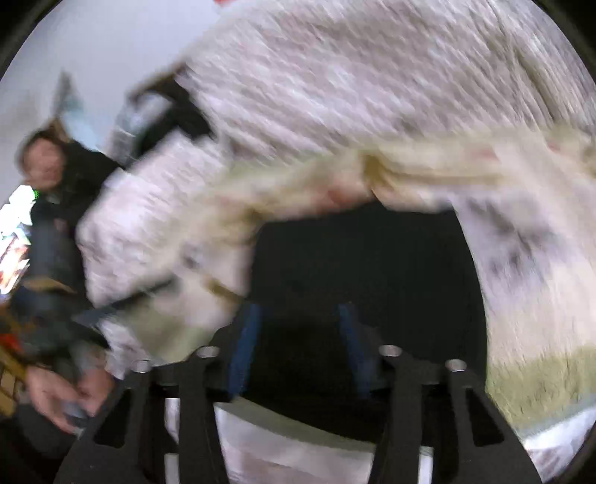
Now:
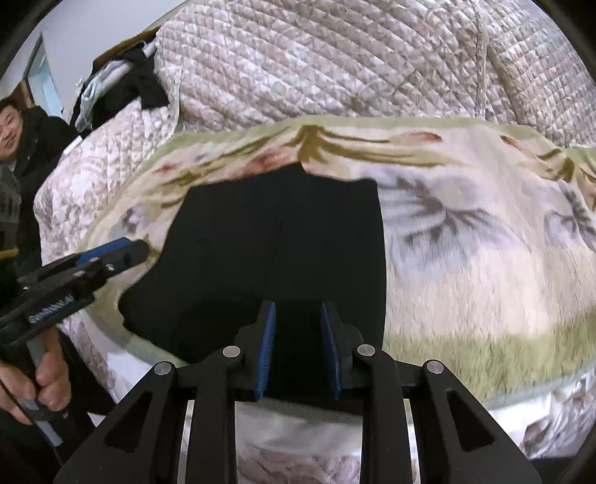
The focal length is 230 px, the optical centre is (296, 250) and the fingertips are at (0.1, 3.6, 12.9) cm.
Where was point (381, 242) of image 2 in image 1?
[473, 271]
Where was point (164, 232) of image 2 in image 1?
[235, 271]
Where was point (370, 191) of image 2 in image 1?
[452, 220]
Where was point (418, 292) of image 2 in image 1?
[507, 318]
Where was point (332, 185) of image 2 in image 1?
[413, 214]
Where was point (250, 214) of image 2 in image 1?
[336, 247]
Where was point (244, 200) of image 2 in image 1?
[326, 234]
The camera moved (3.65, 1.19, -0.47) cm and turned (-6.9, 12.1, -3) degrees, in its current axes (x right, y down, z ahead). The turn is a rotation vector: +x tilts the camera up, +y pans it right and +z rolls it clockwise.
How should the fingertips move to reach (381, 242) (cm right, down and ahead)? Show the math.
Match in image 1: (473, 271)
Lens distortion: too large to triangulate
Estimated depth ≈ 15.9 cm
Right of the camera ≈ 6.2 cm
Down from the camera ≈ -0.6 cm
From the fingertips = (right, down, depth) − fingertips = (6.2, -0.6, 15.9) − (0.1, 3.6, 12.9) = (6.1, -4.2, 3.0) cm
Between the fingers? no
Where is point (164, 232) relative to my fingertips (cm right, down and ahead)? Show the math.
Match in image 1: (235, 271)
Lens distortion: too large to triangulate
Estimated depth ≈ 26.4 cm
Right of the camera ≈ -17.2 cm
Down from the camera ≈ -2.3 cm
From the fingertips = (right, down, depth) − fingertips = (-17.2, -2.3, 26.4) − (0.1, 3.6, 12.9) = (-17.3, -5.9, 13.5) cm
Between the fingers? no
